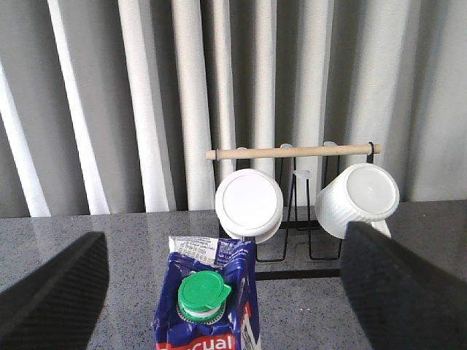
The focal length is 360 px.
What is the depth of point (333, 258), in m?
0.54
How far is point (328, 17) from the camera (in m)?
0.55
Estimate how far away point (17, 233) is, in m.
0.64
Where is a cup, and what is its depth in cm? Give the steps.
Position in the image: (363, 193)
Edges: (315, 202), (399, 199)
Apparent size = sqrt((399 - 315)**2 + (202 - 199)**2) = 84 px
True size ~ 11.2 cm
Distance from the camera = focal length * true size / apparent size = 360 * 11.2 / 84 = 48.0 cm
